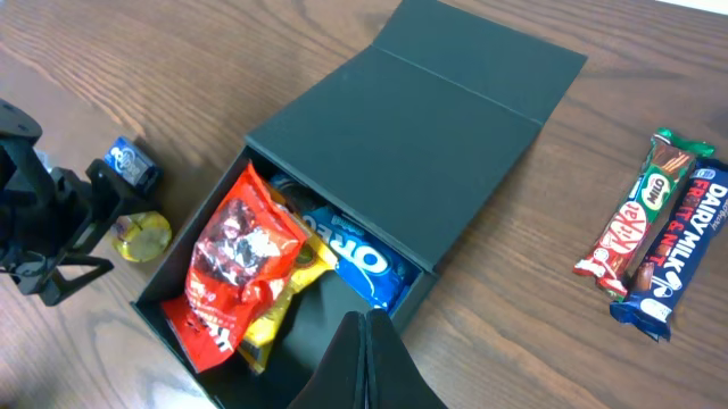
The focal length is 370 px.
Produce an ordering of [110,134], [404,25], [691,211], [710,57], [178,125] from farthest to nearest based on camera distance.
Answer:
[110,134], [178,125], [404,25], [710,57], [691,211]

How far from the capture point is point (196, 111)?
1.524 ft

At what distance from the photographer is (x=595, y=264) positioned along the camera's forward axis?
0.280 m

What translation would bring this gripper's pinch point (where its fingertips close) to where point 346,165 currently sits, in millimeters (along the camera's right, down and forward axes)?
(-12, -66, 213)

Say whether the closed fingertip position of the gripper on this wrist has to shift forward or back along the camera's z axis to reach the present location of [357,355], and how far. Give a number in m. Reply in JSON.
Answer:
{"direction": "back", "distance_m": 0.025}

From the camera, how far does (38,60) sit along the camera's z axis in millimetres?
596

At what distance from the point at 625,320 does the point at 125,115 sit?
1.981 feet

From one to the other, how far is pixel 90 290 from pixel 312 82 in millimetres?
372

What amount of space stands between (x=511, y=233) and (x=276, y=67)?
1.059ft

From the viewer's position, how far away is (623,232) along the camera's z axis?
0.909 ft

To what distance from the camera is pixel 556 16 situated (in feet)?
1.159

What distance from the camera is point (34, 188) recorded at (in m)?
0.303

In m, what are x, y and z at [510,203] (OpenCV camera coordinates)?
(0.133, 0.001, 0.327)

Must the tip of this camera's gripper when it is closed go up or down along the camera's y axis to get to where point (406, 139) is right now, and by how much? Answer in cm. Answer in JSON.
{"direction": "up", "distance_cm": 9.0}

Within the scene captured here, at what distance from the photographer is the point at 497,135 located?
32.4 cm

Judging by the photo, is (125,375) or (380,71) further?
(125,375)

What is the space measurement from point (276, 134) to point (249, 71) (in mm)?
173

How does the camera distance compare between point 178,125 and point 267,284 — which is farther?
point 178,125

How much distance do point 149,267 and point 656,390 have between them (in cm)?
49.5

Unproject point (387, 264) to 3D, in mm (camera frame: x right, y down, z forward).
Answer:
(23, 52, 311)

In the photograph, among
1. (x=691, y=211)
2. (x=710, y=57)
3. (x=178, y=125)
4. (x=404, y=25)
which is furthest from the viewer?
(x=178, y=125)

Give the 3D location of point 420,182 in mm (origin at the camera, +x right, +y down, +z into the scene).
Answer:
(48, -16, 296)

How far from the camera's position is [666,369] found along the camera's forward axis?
26.8 cm

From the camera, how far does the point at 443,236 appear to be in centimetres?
26.6

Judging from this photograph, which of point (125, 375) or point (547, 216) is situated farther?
point (125, 375)

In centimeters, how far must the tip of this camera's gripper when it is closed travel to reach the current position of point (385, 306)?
21.2

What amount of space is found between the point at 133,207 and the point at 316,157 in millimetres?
188
